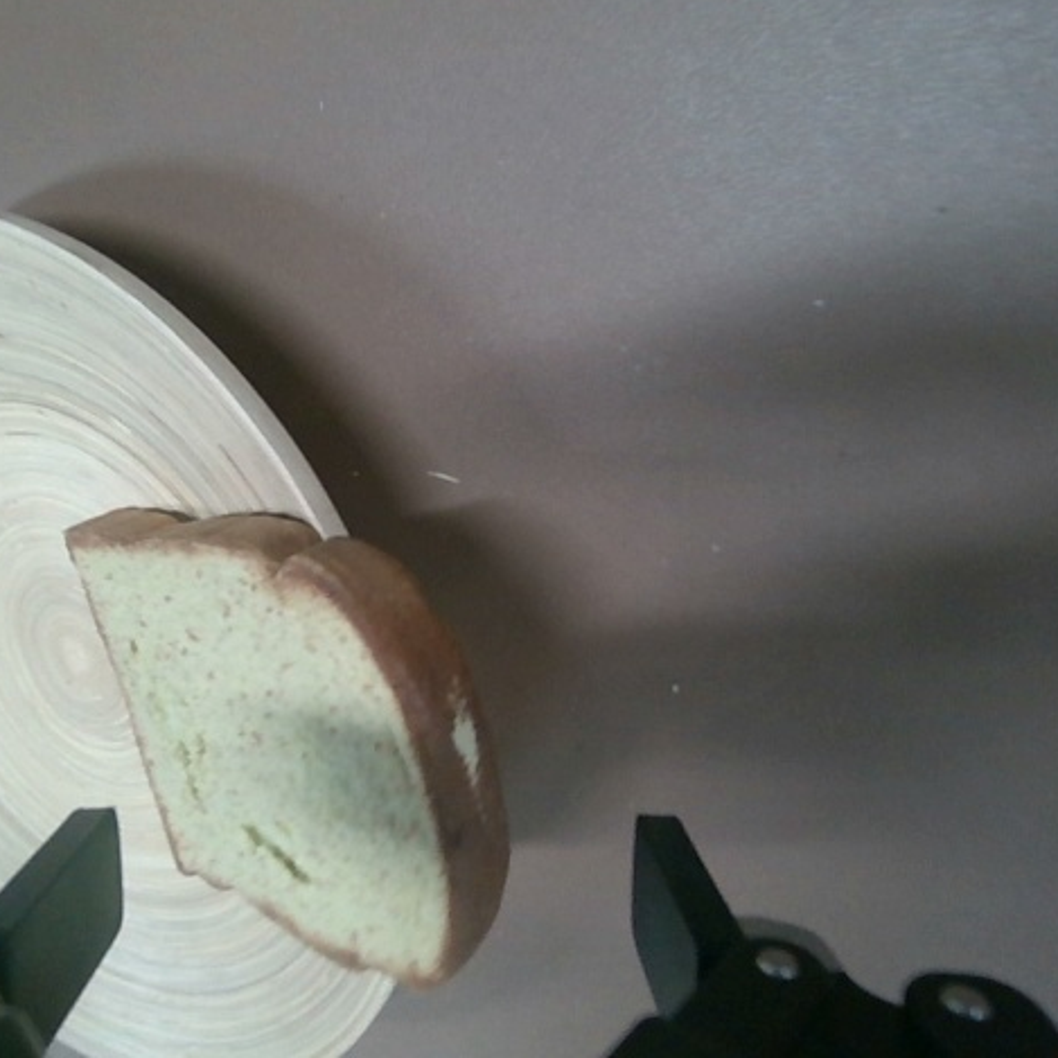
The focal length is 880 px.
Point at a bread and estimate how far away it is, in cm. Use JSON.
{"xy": [314, 743], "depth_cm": 19.7}
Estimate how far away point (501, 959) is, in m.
0.270
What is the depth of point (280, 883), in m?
0.226
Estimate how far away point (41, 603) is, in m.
0.306
